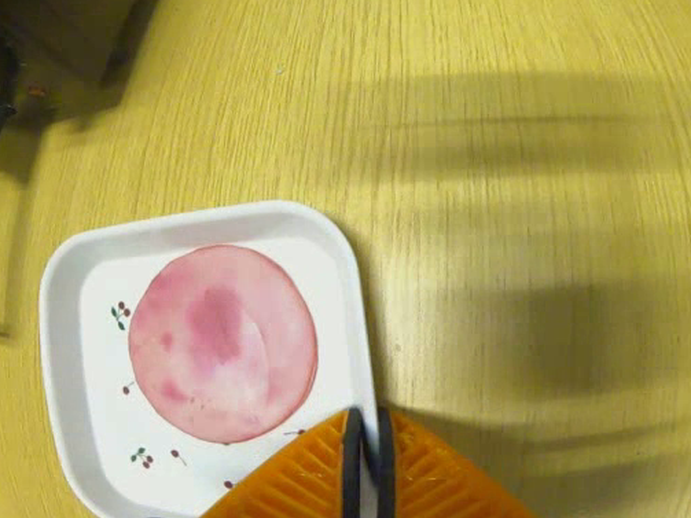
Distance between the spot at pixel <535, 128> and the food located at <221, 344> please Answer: ~14.9 centimeters
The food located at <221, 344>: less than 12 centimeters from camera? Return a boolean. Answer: false
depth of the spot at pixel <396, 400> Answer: ~14.2 centimeters
